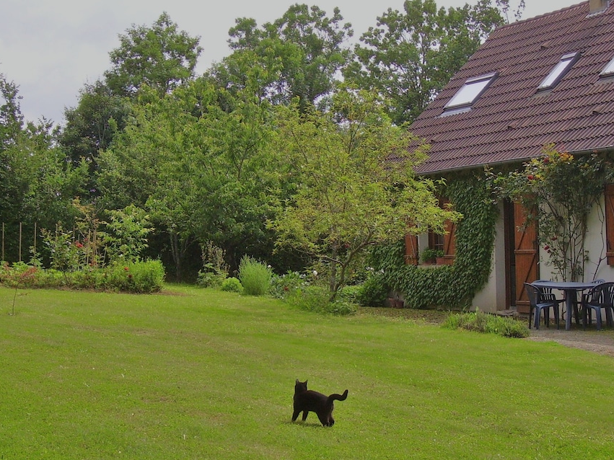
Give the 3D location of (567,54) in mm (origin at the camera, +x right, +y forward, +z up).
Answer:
(6003, 18042, 4049)

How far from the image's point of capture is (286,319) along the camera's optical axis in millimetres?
13725

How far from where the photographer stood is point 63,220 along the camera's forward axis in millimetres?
26369

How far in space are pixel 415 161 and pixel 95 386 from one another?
1124 centimetres

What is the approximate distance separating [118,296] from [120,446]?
37.3 ft

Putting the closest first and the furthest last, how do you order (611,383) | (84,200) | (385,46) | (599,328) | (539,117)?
1. (611,383)
2. (599,328)
3. (539,117)
4. (84,200)
5. (385,46)

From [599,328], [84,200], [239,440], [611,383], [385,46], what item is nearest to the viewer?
[239,440]

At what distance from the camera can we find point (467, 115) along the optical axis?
18.7 metres

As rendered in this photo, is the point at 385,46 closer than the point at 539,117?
No

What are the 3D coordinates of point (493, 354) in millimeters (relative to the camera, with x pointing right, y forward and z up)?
(2485, 10403, -1661)

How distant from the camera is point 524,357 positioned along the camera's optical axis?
33.2 ft

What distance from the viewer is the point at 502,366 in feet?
31.0

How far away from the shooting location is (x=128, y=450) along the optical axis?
5.38 meters

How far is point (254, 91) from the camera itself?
2703cm

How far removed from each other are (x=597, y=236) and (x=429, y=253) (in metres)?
4.40

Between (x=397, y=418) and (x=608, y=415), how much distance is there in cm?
194

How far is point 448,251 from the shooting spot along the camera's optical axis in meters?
17.8

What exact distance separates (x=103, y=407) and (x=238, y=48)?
137ft

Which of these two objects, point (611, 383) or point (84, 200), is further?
point (84, 200)

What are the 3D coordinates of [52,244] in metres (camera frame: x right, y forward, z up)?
(-6.58, 20.10, -0.38)

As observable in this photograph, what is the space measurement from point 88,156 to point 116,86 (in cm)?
653

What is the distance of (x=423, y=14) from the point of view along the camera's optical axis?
129 ft

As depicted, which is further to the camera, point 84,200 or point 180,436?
point 84,200
